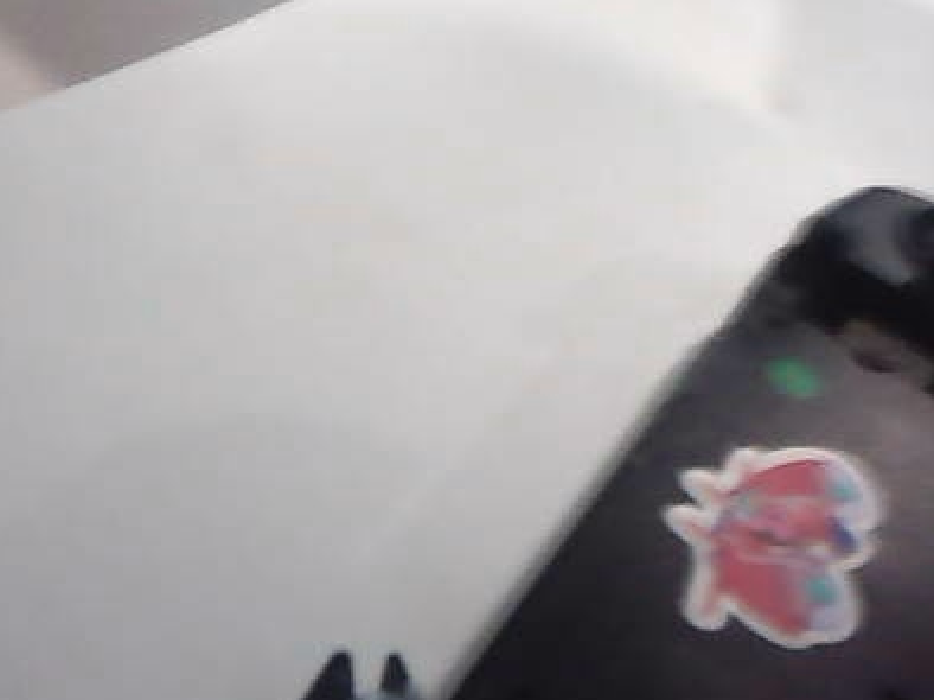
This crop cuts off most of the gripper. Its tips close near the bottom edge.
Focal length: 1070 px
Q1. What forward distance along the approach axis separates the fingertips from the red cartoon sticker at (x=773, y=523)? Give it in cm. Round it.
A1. 8

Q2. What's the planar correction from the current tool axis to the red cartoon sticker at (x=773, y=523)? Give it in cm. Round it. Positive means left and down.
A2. [-6, 5]

